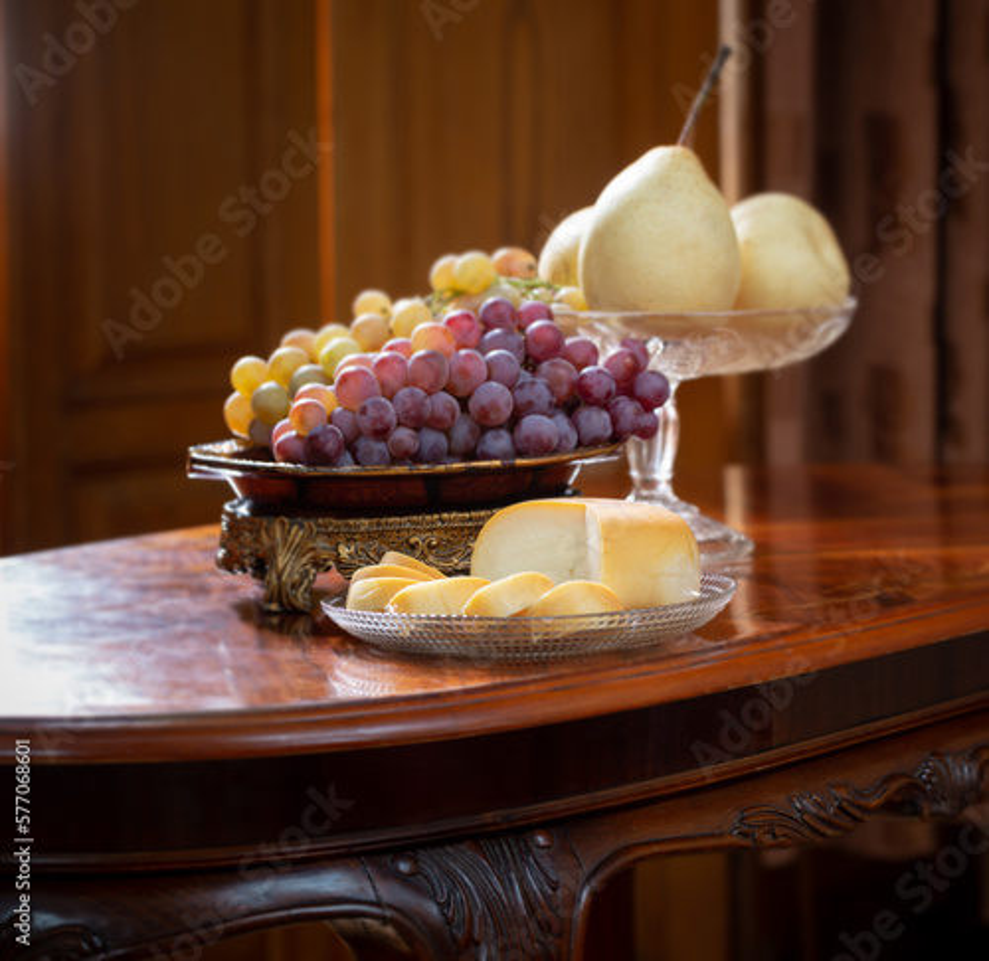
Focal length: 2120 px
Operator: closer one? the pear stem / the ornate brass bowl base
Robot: The ornate brass bowl base
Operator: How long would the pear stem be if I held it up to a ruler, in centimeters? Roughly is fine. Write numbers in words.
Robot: Six centimetres
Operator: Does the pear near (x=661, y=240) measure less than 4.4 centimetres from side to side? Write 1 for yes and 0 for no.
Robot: 0
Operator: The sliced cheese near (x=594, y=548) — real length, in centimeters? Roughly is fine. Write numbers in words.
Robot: Ten centimetres
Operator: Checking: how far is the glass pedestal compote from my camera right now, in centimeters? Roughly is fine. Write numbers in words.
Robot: One hundred nineteen centimetres
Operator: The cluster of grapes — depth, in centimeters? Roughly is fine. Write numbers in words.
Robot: One hundred six centimetres
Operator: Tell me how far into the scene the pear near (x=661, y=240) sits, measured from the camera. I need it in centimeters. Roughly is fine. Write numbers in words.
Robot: One hundred fifteen centimetres
